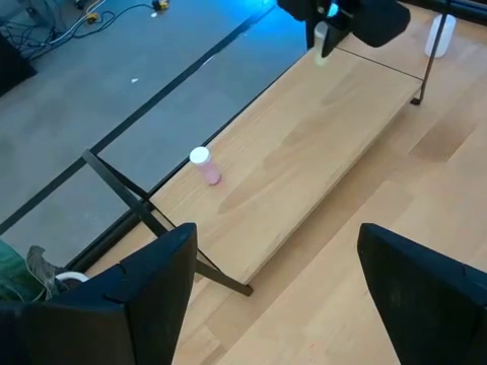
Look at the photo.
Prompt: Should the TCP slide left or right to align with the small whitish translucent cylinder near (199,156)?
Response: Left

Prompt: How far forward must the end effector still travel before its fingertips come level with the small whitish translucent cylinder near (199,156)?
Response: 32.5 centimeters

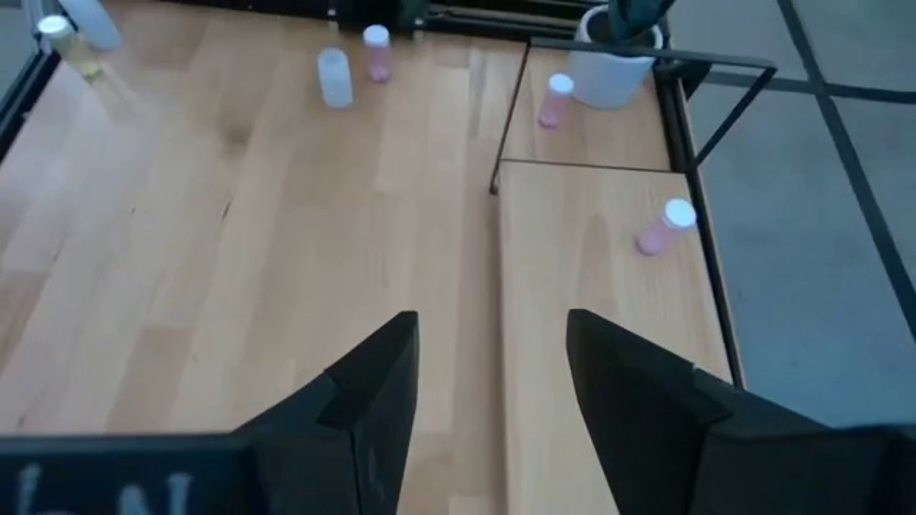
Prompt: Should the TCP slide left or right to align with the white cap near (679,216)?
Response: Right

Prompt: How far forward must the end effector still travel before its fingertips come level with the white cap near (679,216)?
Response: 27.4 centimeters

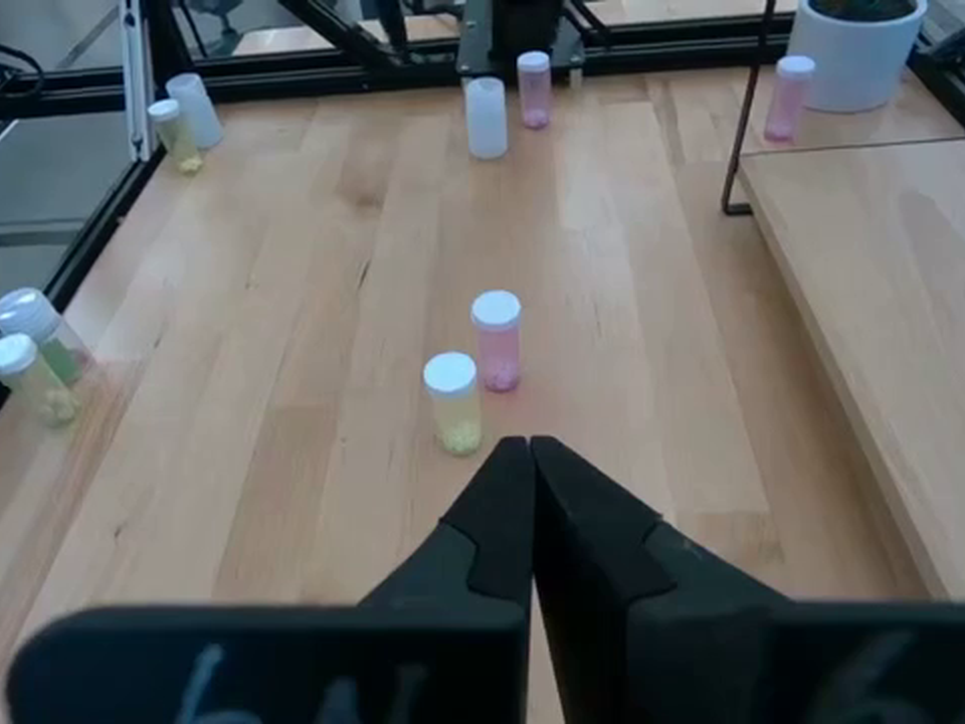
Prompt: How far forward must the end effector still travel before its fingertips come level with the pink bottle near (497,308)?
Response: 24.9 centimeters

